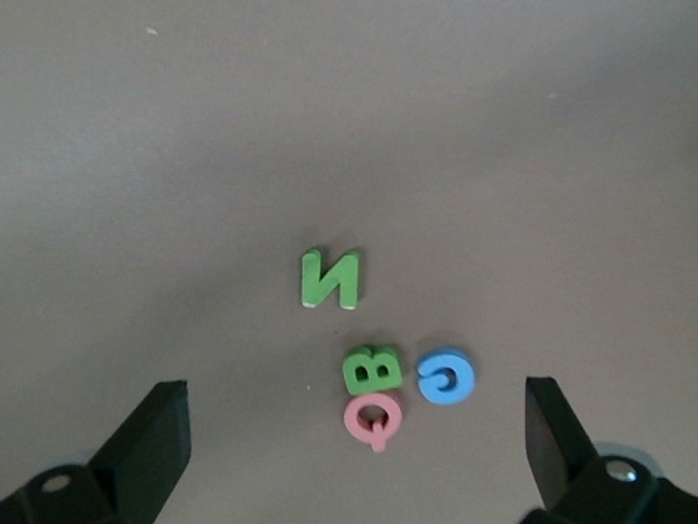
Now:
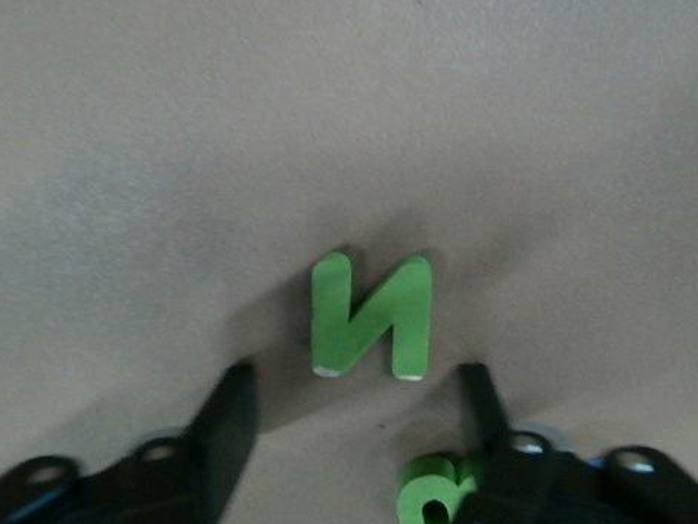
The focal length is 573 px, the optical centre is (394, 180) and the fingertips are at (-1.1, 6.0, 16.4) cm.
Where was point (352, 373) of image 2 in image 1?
[320, 305]
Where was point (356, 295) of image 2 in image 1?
[323, 269]
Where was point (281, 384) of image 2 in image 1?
[286, 311]
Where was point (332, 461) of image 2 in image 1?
[312, 348]
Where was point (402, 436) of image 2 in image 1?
[346, 336]
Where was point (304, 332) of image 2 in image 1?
[298, 286]
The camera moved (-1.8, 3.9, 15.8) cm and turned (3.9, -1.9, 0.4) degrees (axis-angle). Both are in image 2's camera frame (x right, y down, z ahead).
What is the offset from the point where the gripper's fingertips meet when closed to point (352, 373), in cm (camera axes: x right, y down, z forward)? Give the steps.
In image 1: (320, 305)
Lens distortion: small
Corrected for the turn = (320, 305) rotated by (-3.9, 1.9, -0.4) degrees = (339, 346)
Shift in y = 346 - 373 = -27 px
Pixels from centre = 346 - 180 = 166 px
Depth = (focal length * move down - pixels from centre * move ahead) / shift = (573 * 3.9 - 166 * 15.8) / (-27) = (2234.7 - 2622.8) / (-27) = -388.1 / (-27) = 14.4 cm
Right of the camera = (x - centre x) * depth / focal length = (352 - 394) * 14.4 / 573 = -1.1 cm
Down from the camera = (y - centre y) * depth / focal length = (373 - 180) * 14.4 / 573 = 4.9 cm
From the fingertips = (right, down, depth) - fingertips = (-1.1, 4.9, 14.4) - (-1.1, 6.0, 16.4) = (0.0, -1.1, -2.0) cm
Between the fingers? maybe
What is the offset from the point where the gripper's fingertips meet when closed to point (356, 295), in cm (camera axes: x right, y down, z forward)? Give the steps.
In image 1: (323, 269)
Lens distortion: small
Corrected for the turn = (323, 269) rotated by (-3.9, 1.9, -0.4) degrees = (342, 309)
Shift in x = 342 - 356 = -14 px
Pixels from centre = 342 - 394 = -52 px
Depth = (focal length * move right - pixels from centre * move ahead) / shift = (573 * (-1.8) - (-52) * 15.8) / (-14) = (-1031.4 - (-821.6)) / (-14) = -209.8 / (-14) = 15.0 cm
Right of the camera = (x - centre x) * depth / focal length = (356 - 394) * 15.0 / 573 = -1.0 cm
Down from the camera = (y - centre y) * depth / focal length = (295 - 180) * 15.0 / 573 = 3.0 cm
From the fingertips = (right, down, depth) - fingertips = (-1.0, 3.0, 15.0) - (-1.1, 6.0, 16.4) = (0.1, -3.0, -1.4) cm
Between the fingers? no
